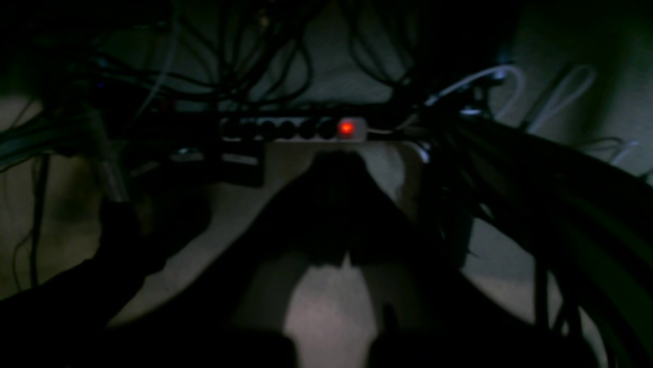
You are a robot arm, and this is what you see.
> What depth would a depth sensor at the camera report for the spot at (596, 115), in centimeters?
19.3 cm.
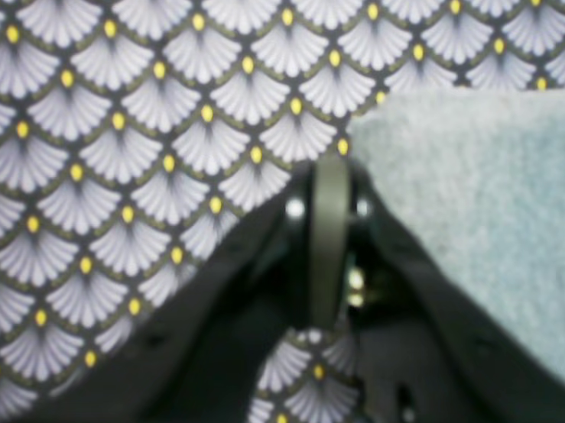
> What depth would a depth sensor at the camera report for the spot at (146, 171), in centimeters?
18.1 cm.
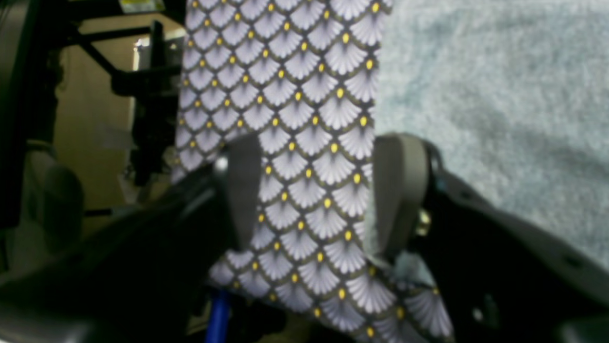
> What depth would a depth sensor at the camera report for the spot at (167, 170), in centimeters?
106.0 cm.
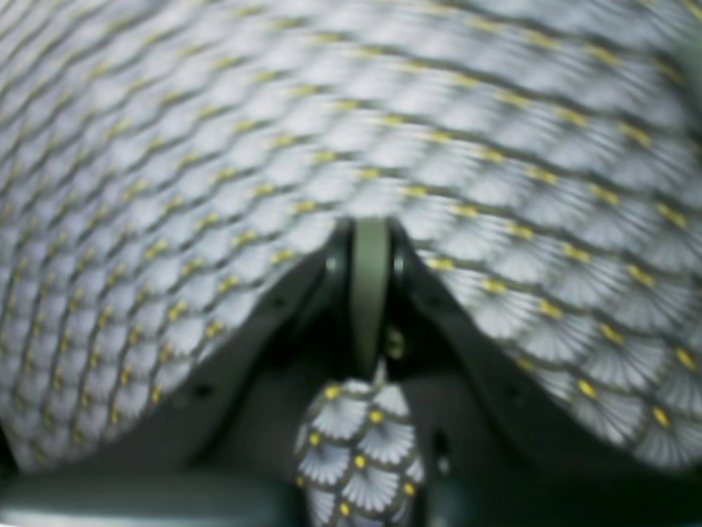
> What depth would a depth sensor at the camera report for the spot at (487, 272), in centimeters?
18.8 cm.
